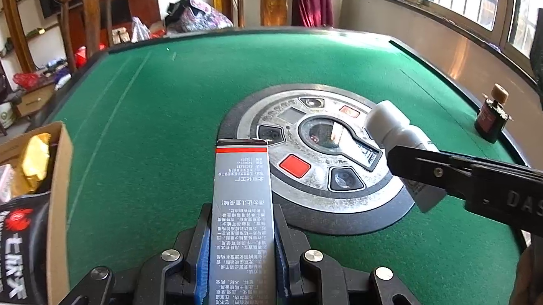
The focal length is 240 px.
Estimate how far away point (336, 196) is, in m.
0.18
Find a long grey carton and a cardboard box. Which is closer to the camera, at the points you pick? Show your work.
Long grey carton: at (242, 211), depth ≈ 9.7 cm
Cardboard box: at (58, 190), depth ≈ 17.1 cm
Compare the depths: 9.7 < 17.1
Closer: long grey carton
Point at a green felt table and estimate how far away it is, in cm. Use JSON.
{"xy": [151, 143], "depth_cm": 24.3}
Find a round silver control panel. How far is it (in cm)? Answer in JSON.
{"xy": [320, 151], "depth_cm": 22.2}
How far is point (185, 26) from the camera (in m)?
1.56
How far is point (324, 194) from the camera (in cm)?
18.7
